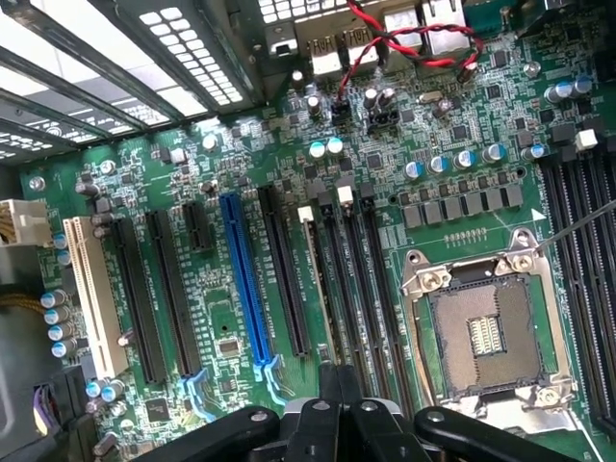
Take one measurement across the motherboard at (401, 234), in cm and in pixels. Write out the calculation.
Real span ~ 28.8 cm
Edge pixels: (52, 234), (607, 234)
Span in the image = 607 - 52 = 555 px
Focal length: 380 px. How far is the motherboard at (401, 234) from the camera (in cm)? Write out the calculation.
Distance = focal length * real span / span in the image = 380 * 28.8 / 555 = 19.7 cm
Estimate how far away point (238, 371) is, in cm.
20.3
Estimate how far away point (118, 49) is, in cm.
12.3
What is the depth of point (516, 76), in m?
0.190
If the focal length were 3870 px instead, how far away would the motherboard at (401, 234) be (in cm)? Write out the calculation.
Distance = focal length * real span / span in the image = 3870 * 28.8 / 555 = 200.8 cm
